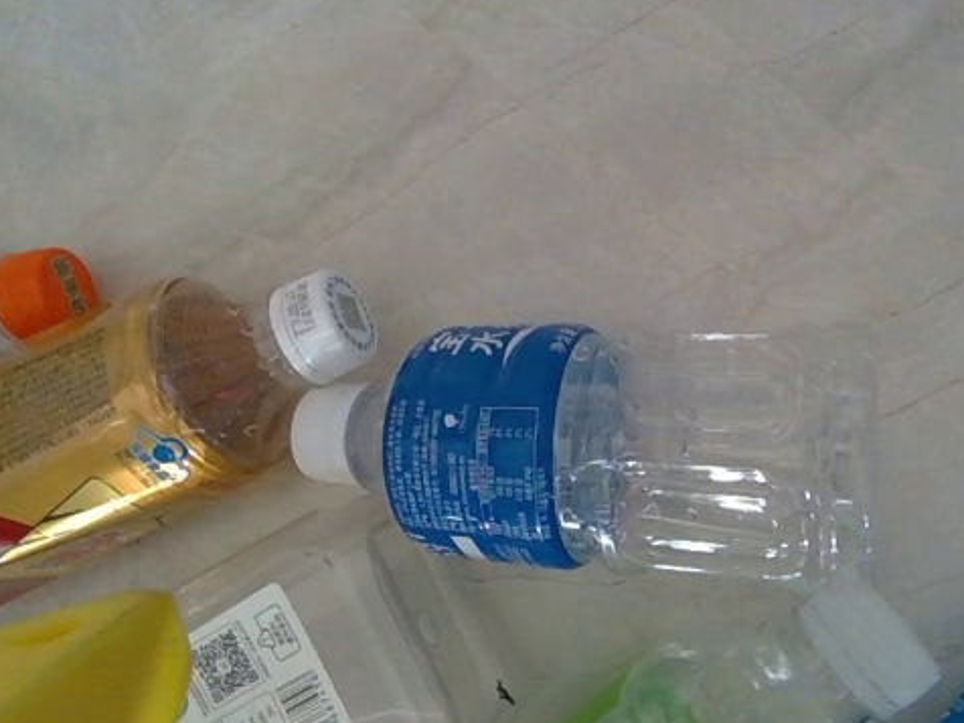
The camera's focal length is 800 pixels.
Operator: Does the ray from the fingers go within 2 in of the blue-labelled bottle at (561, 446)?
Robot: Yes
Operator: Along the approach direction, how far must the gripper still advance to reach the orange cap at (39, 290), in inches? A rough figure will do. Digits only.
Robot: 7
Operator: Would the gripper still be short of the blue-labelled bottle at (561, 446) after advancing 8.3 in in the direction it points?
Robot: No
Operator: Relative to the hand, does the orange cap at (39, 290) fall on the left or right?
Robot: left
